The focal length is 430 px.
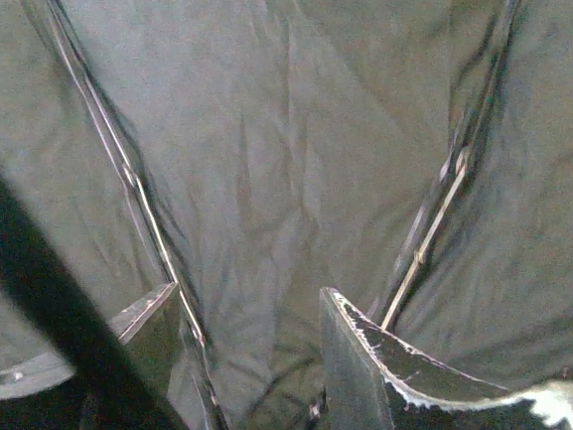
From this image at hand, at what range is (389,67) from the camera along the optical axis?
33.1 centimetres

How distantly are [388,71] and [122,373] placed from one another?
0.994ft

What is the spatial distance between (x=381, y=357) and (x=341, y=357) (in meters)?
0.022

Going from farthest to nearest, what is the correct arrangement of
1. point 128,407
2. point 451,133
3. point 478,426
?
point 451,133 > point 128,407 > point 478,426

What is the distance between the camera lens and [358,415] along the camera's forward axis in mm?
86

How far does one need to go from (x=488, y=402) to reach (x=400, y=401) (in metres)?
0.019

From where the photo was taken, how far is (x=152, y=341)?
0.357ft

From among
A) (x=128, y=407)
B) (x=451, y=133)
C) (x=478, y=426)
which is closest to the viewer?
(x=478, y=426)

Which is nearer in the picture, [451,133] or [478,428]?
[478,428]

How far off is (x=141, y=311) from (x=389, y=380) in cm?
6.8

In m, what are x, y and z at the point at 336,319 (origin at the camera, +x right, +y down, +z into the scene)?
(0.013, 0.027, 0.112)

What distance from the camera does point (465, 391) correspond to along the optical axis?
62mm

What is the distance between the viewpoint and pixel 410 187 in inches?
12.31

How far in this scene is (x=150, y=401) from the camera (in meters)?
0.108

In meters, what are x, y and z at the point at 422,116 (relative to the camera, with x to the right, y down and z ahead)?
(0.100, -0.073, 0.322)

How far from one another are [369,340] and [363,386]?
0.014 meters

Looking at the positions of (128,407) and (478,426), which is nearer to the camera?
(478,426)

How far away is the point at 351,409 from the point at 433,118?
0.892 feet

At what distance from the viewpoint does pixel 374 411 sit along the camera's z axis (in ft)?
0.239

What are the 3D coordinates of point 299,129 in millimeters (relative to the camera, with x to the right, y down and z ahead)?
(9, -64, 326)

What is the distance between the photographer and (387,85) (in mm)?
328

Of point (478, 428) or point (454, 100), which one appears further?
point (454, 100)

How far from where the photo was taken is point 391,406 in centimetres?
6.4
